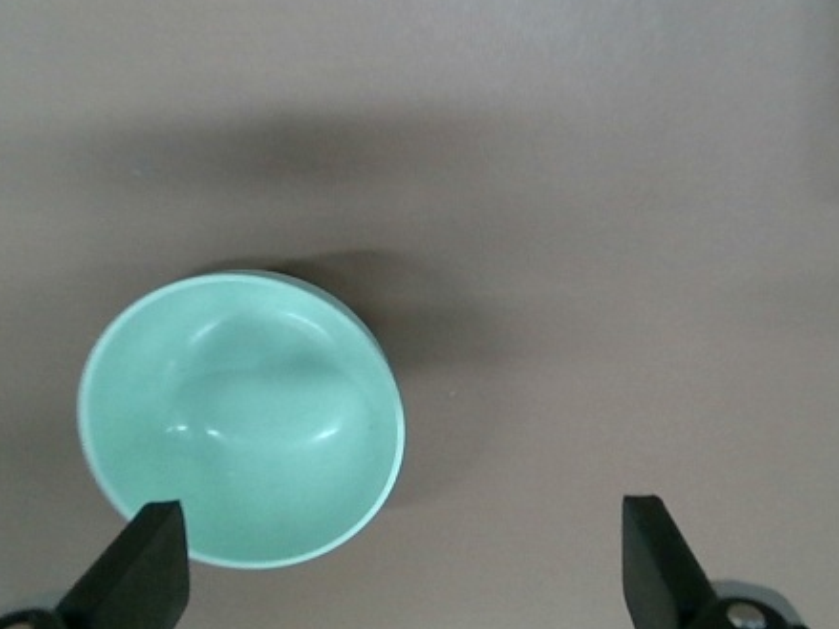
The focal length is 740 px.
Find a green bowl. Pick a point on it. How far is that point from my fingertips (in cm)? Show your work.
Where the fingertips would meet: pixel (405, 511), depth ≈ 16.4 cm
Green bowl: pixel (239, 396), depth ≈ 34.7 cm
Forward = object depth − fingertip depth = 34.7 − 16.4 = 18.3 cm
Right of the fingertips ≈ -9.0 cm
Down from the fingertips ≈ 1.3 cm
Distance = √(forward² + right² + down²) = √(18.3² + (-9.0)² + 1.3²) = 20.4 cm
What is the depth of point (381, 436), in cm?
32.3
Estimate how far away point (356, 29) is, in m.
0.314
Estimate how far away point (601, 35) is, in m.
0.315
